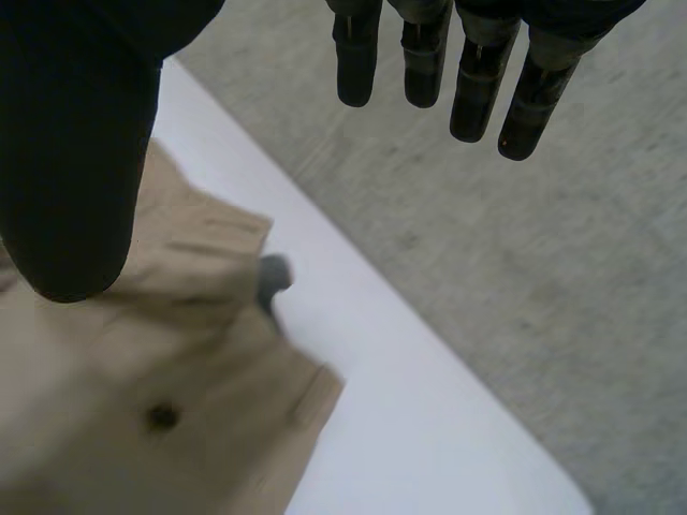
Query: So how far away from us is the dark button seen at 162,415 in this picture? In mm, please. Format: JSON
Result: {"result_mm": 255}
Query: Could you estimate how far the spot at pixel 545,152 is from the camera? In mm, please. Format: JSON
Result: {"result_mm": 549}
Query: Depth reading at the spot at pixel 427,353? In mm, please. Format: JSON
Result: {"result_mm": 572}
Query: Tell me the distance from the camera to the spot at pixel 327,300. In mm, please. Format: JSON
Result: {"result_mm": 491}
